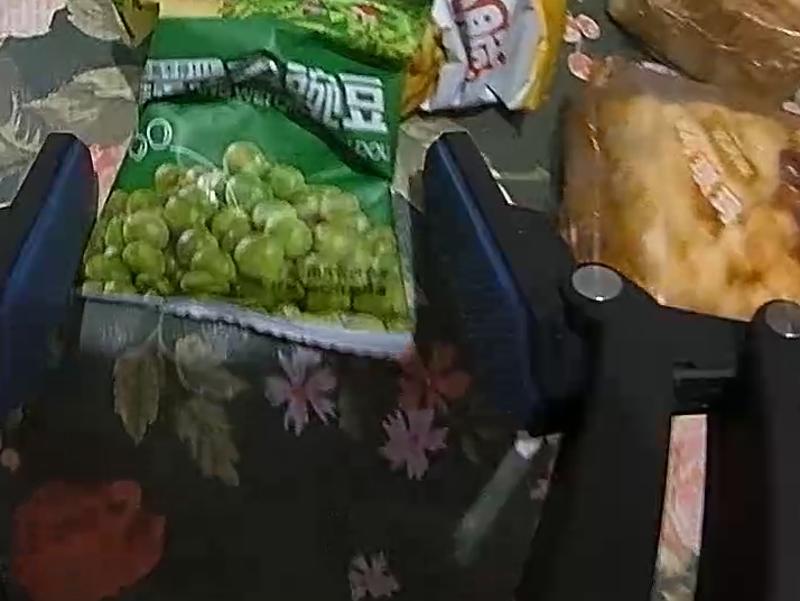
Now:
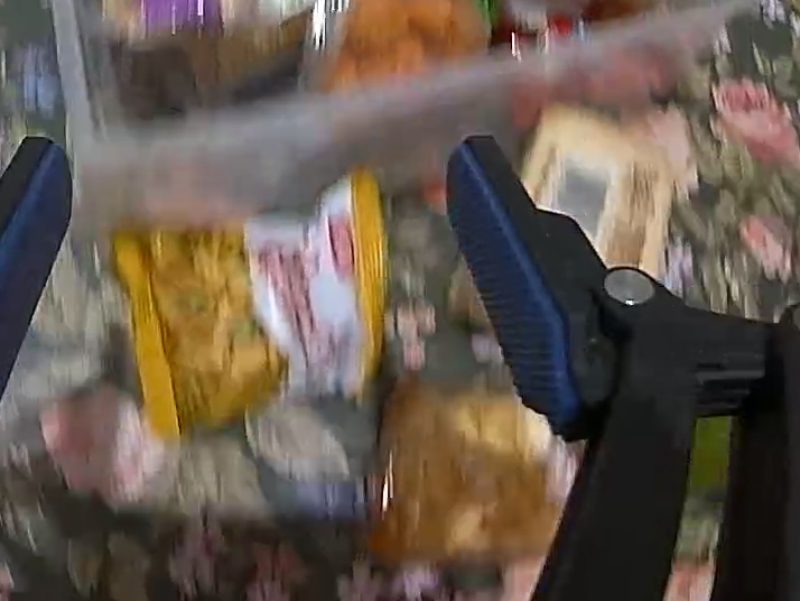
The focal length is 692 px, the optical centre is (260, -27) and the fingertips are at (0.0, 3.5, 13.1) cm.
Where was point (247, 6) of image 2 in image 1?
out of view
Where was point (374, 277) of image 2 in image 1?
out of view
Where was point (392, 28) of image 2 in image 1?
out of view
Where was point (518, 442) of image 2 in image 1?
[755, 162]
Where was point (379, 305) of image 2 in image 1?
out of view
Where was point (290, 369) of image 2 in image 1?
[445, 63]
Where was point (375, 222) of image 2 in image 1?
out of view
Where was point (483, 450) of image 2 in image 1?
[725, 171]
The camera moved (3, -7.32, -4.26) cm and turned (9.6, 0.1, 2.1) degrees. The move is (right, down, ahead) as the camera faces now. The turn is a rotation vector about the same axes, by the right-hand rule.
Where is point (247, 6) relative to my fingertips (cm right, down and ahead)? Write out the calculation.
Match in image 1: out of view, so can't triangulate
Estimated depth ≈ 20.7 cm
Right of the camera = (x − centre x) × depth / focal length = (247 − 260) × 20.7 / 692 = -0.4 cm
Down from the camera = (y − centre y) × depth / focal length = (6 − (-27)) × 20.7 / 692 = 1.0 cm
Offset = (right, down, depth) − fingertips = (-0.4, 1.0, 20.7) − (0.0, 3.5, 13.1) = (-0.4, -2.5, 7.6) cm
Between the fingers? no
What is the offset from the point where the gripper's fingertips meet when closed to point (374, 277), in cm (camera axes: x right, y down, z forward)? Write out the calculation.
Match in image 1: out of view, so can't triangulate
Estimated depth ≈ 18.2 cm
Right of the camera ≈ 3.3 cm
Down from the camera ≈ 8.7 cm
Offset = (right, down, depth) − fingertips = (3.3, 8.7, 18.2) − (0.0, 3.5, 13.1) = (3.3, 5.2, 5.1) cm
Between the fingers? no
